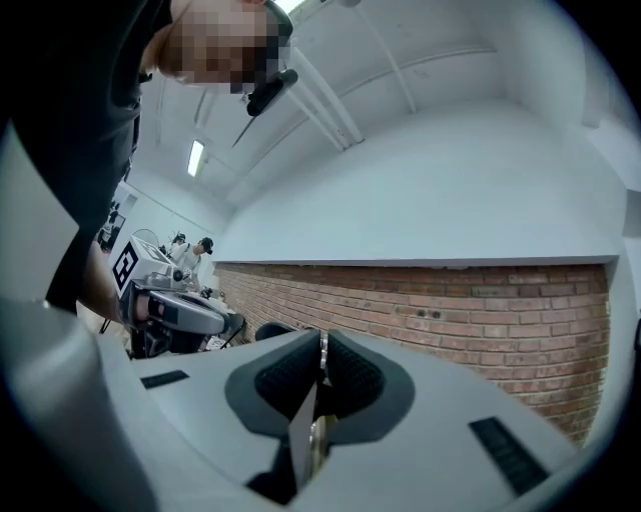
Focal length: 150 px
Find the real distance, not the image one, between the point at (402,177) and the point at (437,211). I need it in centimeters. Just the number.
35.6
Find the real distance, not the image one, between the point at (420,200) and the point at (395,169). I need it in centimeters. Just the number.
35.3
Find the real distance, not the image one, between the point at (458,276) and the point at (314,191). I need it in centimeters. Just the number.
132.2
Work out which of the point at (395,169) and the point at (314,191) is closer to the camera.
point at (395,169)
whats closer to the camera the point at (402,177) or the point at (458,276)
point at (458,276)
